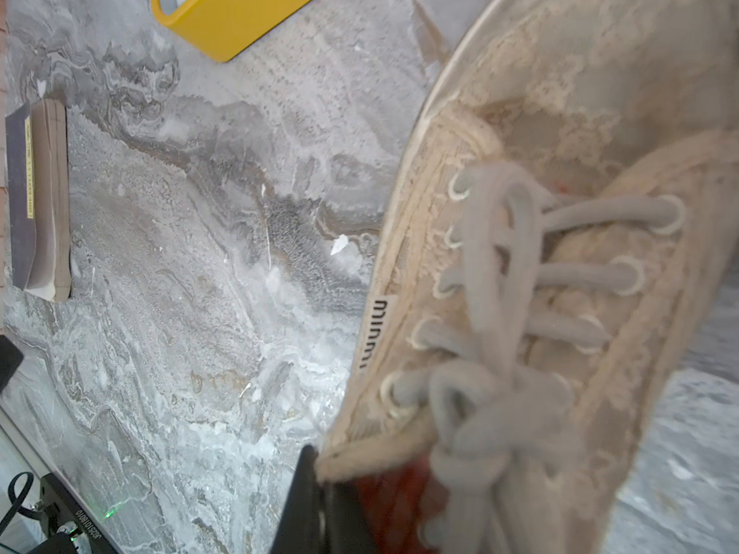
1. Guess how far the spot at pixel column 21, row 40 is from the lens. I need it in centimetres.
30.9 cm
2. What's the range from the camera to the spot at pixel column 197, row 154? I need it in centimetres.
21.9 cm
3. For the spot at pixel column 211, row 357 and the spot at pixel column 161, row 538, whose distance to the camera is larger?
the spot at pixel column 161, row 538
